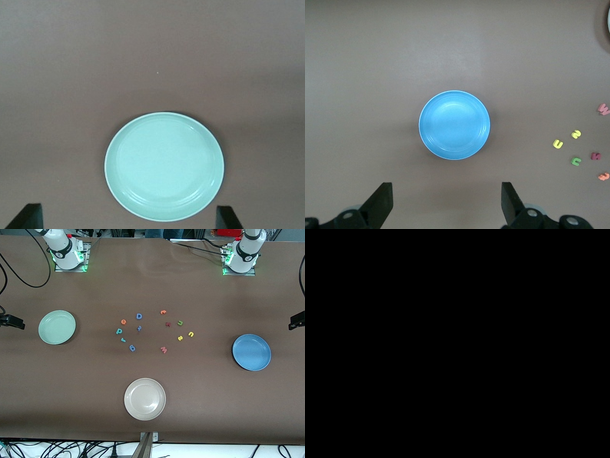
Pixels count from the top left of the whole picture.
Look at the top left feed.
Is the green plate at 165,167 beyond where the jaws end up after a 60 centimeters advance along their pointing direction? Nope.
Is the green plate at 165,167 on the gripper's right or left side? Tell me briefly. Relative to my fingers, the green plate at 165,167 is on my right.
